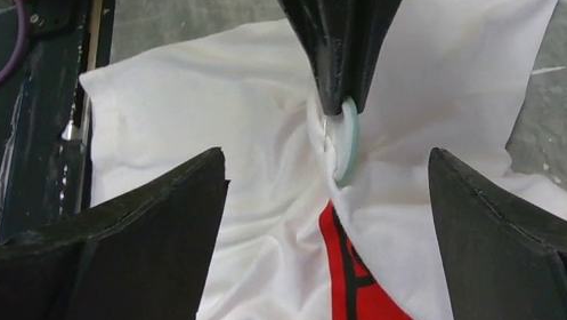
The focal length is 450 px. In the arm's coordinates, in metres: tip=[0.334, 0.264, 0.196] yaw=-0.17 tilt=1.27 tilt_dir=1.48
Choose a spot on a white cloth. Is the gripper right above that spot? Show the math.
White cloth: at (233, 92)
Spot straight below the gripper: (371, 203)
Offset right in the image: about -0.133 m
Offset up in the image: about 0.114 m
Image right, in the arm's axes = (cos(yaw), sin(yaw)) = (cos(-0.17), sin(-0.17)) = (0.986, -0.169)
Image up, in the arm's axes = (-sin(yaw), cos(yaw)) = (0.169, 0.986)
Move = offset right * image right + offset up * image up = -0.133 * (0.986, -0.169) + 0.114 * (0.169, 0.986) = (-0.112, 0.135) m
Goal = tip + move = (0.334, 0.264) + (-0.112, 0.135) = (0.222, 0.399) m
Length of the move = sqrt((-0.112)^2 + 0.135^2) = 0.175 m
Lined up (within 0.02 m)? 0.175 >= 0.02, so no
